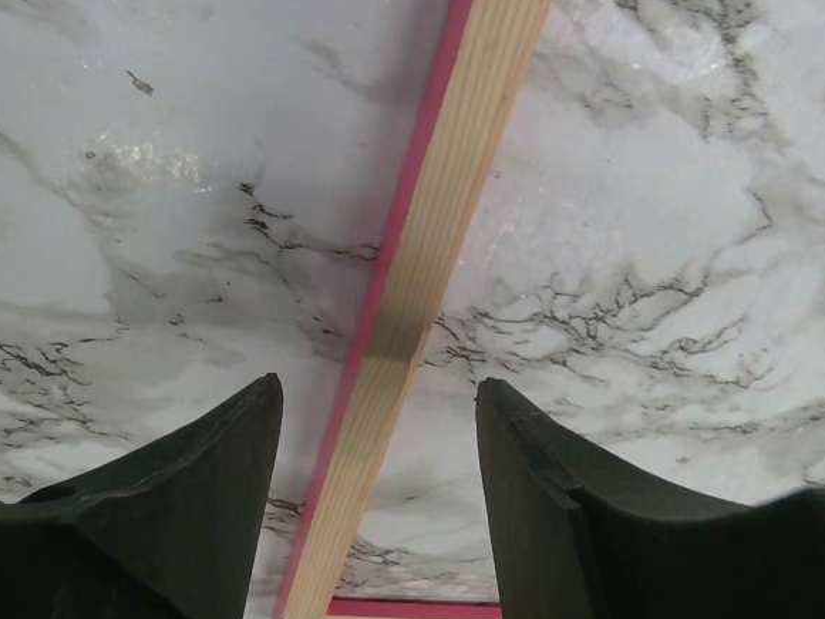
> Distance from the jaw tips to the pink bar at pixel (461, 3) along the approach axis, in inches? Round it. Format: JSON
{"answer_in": 2}
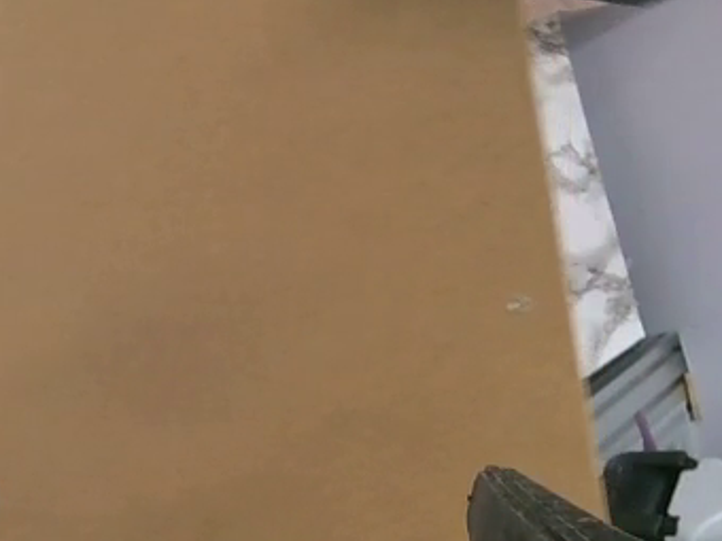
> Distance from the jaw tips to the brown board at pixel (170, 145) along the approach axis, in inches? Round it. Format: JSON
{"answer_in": 6}
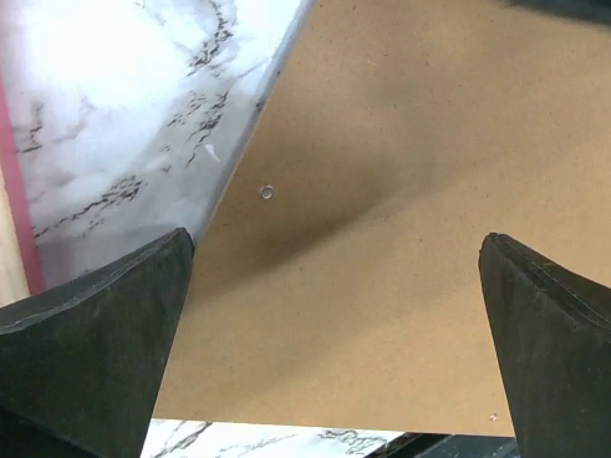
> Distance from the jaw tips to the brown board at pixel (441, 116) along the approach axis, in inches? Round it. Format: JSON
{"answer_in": 2}
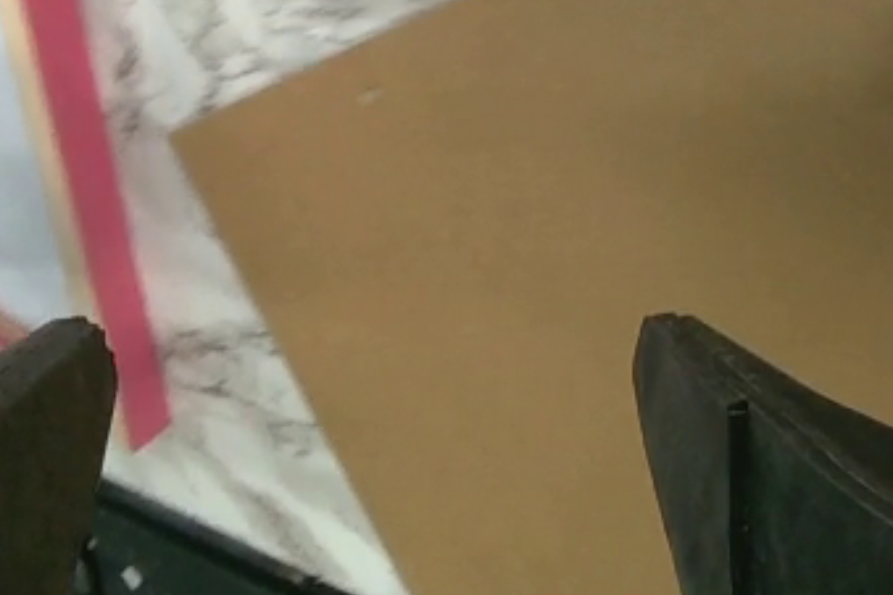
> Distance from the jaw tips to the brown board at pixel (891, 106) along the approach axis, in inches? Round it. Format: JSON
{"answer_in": 2}
